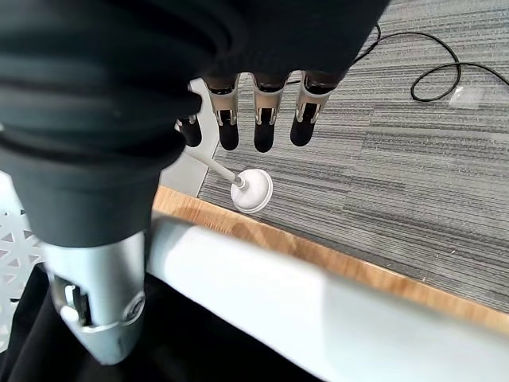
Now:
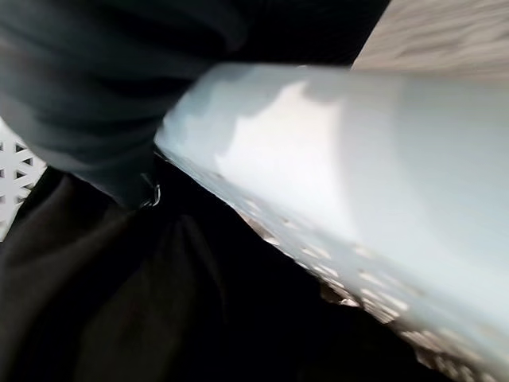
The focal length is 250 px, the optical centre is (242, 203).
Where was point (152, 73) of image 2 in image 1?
moved
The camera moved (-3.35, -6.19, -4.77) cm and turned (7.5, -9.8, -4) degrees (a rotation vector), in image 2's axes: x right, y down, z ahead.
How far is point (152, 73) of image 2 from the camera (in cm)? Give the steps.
In image 1: it moved, so can't triangulate
Estimated depth ~ 5.1 cm
